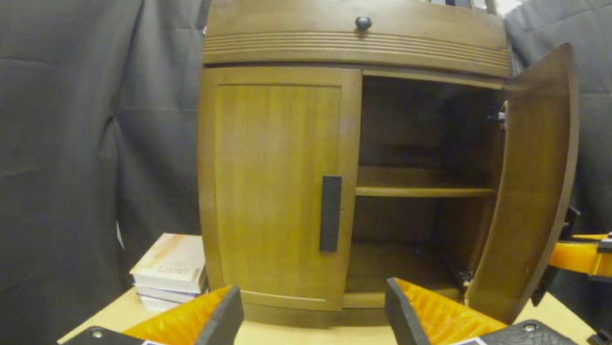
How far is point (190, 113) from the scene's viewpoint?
1.360 feet

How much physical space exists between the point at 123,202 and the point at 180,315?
43.8 centimetres

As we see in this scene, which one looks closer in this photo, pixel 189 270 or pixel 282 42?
pixel 282 42

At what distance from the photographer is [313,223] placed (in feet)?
0.697

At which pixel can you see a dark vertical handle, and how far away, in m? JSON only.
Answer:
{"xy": [331, 214], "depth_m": 0.204}

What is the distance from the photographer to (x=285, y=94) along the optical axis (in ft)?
0.626

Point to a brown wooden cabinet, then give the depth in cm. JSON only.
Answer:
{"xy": [357, 45], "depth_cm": 17.5}

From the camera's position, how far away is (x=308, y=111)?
0.191m

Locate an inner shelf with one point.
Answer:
(422, 189)

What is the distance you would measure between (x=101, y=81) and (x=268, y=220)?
39.2 cm

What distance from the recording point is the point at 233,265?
237 millimetres

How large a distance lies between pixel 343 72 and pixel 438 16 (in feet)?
0.304

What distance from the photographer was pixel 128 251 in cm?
44.8

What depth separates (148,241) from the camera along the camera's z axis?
0.450 m

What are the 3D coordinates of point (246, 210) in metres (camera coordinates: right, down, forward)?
(-0.049, 0.035, 0.219)

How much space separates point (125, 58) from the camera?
0.372 m

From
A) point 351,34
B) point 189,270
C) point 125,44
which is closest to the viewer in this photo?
point 351,34

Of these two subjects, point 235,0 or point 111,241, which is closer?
point 235,0

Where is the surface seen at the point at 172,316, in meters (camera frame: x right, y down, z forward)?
(-0.057, 0.070, 0.092)

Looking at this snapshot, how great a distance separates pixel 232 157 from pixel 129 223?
0.379m
